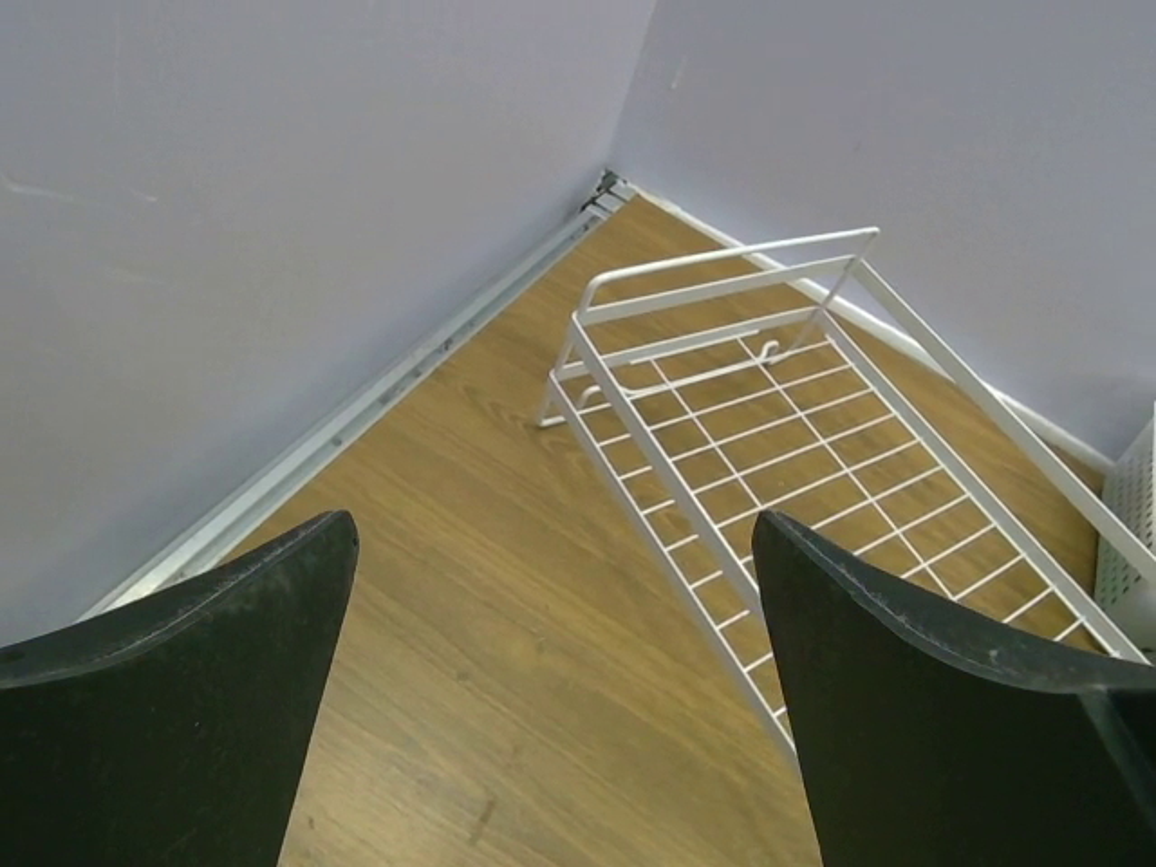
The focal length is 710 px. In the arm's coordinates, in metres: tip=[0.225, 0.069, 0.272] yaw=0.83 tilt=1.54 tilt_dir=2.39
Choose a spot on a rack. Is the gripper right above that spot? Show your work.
Rack: pixel (748, 414)
Spot straight below the gripper: (428, 794)
Gap right in the image ~ 0.213 m
Gap up in the image ~ 0.284 m
Image right, in the arm's axes = (cos(yaw), sin(yaw)) = (cos(0.83), sin(0.83)) = (0.675, 0.738)
Image up, in the arm's axes = (-sin(yaw), cos(yaw)) = (-0.738, 0.675)
Move = gap right * image right + gap up * image up = 0.213 * (0.675, 0.738) + 0.284 * (-0.738, 0.675) = (-0.066, 0.349) m
Goal = tip + move = (0.225, 0.069) + (-0.066, 0.349) = (0.159, 0.418) m
Distance to move = sqrt((-0.066)**2 + 0.349**2) = 0.355 m
Lined up (within 0.02 m)? 0.355 >= 0.02, so no
